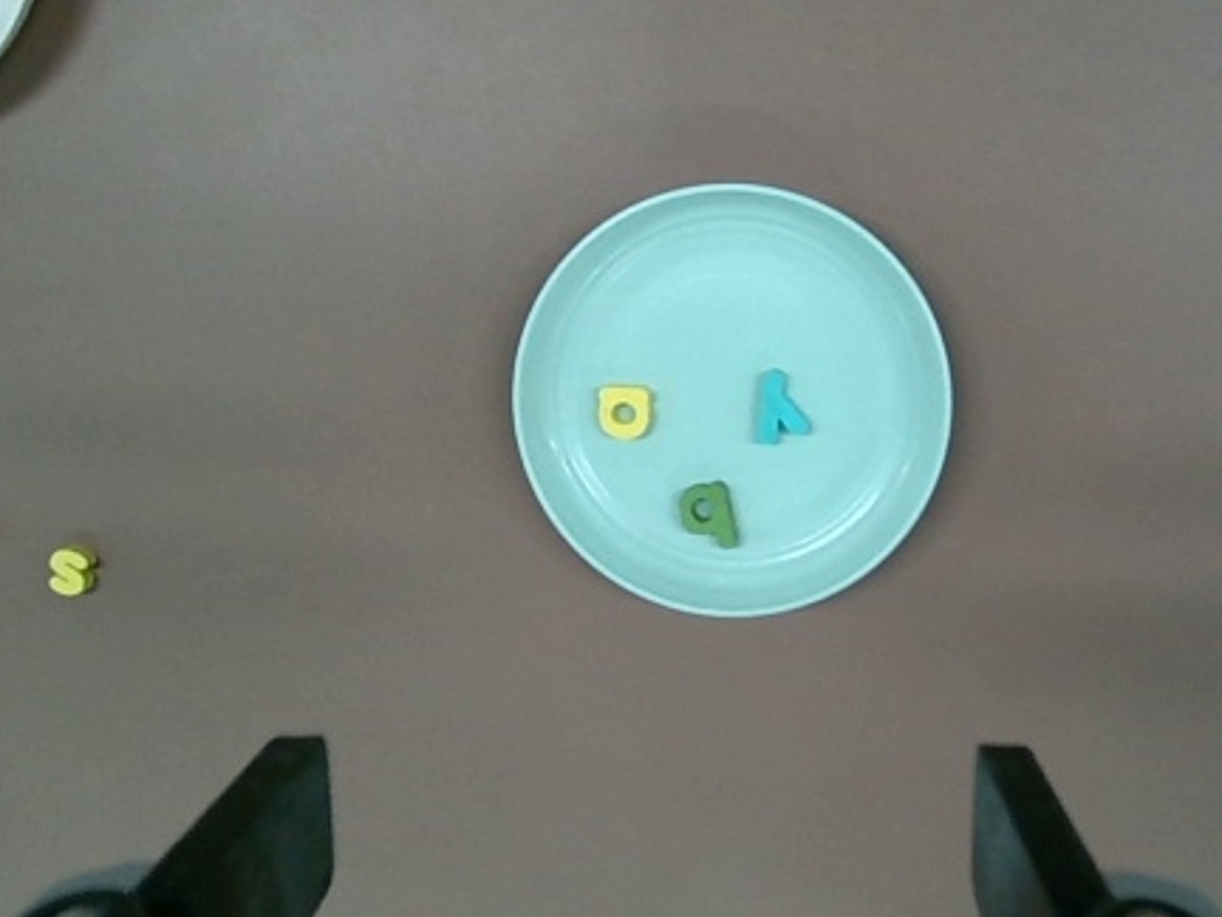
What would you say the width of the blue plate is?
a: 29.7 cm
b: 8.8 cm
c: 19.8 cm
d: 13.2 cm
c
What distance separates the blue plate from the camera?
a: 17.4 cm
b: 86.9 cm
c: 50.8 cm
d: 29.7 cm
c
